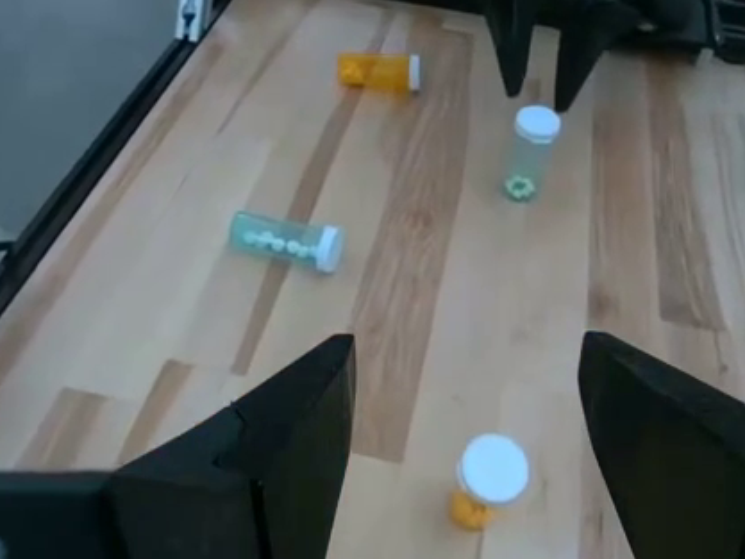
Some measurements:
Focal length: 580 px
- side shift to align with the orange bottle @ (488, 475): Right 0.7 in
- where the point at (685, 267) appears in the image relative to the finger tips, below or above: Above
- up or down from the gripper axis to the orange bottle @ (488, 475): Down
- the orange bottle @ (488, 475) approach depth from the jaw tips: 3.2 in
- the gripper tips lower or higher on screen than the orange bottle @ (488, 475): Higher
